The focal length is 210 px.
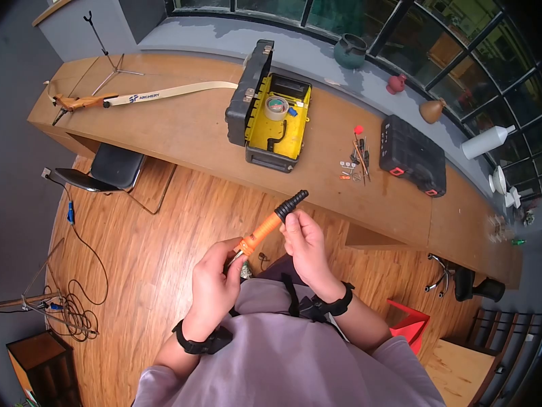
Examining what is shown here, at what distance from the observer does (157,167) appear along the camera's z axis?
1.45 meters

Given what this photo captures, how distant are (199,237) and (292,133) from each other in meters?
1.02

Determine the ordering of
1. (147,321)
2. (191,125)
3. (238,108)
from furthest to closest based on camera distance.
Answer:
1. (147,321)
2. (191,125)
3. (238,108)

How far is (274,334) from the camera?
12.22 inches

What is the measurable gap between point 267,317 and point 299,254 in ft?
0.48

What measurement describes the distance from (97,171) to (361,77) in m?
1.58

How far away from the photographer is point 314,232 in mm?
335

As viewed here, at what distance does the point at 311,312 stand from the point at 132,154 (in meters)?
1.23

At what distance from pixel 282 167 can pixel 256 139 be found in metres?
0.16

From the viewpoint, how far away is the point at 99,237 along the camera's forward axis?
4.160 ft

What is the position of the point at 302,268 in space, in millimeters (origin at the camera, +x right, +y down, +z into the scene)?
(52, 105, 324)

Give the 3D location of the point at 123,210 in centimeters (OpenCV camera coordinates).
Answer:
(-117.4, 5.1, 135.8)

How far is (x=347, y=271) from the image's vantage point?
5.171 ft

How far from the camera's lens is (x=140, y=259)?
130.9cm

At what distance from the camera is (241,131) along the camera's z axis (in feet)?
1.68

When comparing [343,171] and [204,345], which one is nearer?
[204,345]

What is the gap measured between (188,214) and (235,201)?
0.36 meters

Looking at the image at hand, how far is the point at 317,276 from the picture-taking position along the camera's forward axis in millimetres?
322

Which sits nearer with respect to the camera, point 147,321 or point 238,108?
point 238,108

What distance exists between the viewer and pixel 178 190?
1457mm

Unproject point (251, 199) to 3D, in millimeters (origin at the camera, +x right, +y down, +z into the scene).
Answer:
(-144, -28, 1523)

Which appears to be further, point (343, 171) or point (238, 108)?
point (343, 171)

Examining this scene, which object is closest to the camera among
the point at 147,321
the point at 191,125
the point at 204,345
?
the point at 204,345
